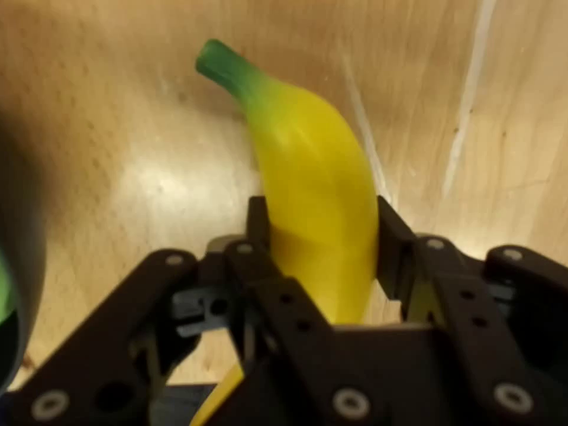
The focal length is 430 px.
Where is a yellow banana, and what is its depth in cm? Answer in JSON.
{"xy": [319, 191], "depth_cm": 13.5}
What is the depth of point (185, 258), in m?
0.121
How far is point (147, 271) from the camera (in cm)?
11.4
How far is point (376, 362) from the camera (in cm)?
8.4
